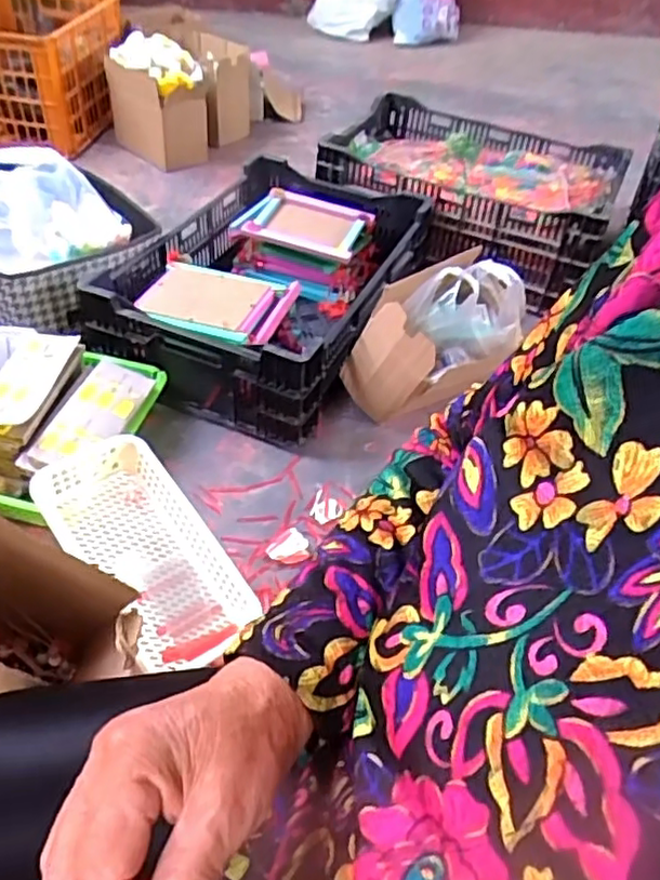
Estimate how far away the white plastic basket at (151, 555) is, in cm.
73.8
